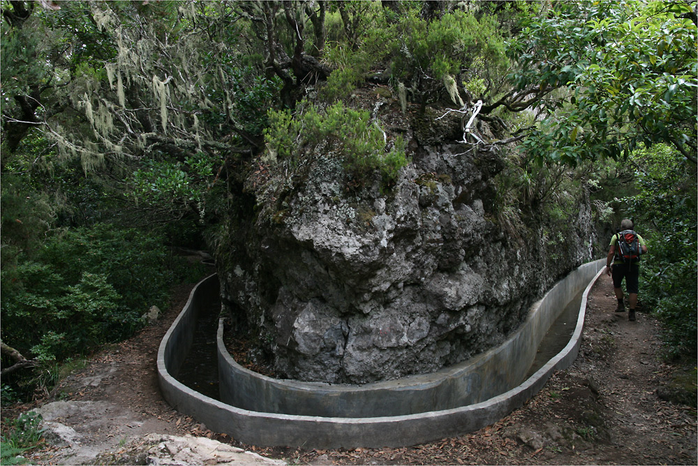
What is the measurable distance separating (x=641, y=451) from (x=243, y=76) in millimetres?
9048

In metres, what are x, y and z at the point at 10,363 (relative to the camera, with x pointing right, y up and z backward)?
(-5.61, -2.16, -7.46)

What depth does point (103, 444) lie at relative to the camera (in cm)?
571

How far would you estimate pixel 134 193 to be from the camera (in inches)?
366

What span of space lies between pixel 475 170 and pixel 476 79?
231cm

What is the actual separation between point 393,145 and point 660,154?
6.42 metres

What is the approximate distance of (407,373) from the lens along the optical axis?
6.70 metres

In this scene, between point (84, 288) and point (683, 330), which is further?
point (84, 288)

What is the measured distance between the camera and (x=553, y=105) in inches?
384

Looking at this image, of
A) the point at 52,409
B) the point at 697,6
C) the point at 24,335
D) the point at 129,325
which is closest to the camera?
the point at 697,6

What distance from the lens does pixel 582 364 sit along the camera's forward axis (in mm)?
7988

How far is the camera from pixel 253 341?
8.13 meters

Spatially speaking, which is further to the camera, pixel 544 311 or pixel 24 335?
pixel 544 311

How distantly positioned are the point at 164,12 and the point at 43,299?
6.36 m

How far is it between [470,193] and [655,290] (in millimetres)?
3725

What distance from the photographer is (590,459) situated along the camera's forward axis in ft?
16.8

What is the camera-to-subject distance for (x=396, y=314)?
22.1ft

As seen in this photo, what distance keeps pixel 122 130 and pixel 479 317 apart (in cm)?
854

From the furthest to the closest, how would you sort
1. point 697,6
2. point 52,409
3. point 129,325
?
point 129,325 > point 52,409 > point 697,6

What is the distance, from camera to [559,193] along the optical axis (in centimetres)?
1195

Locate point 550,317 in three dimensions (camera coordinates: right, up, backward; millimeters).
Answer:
(4875, -2045, -10914)

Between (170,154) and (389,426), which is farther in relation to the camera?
(170,154)

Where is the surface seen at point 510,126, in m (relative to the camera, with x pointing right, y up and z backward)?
(3.83, 2.53, -10.70)
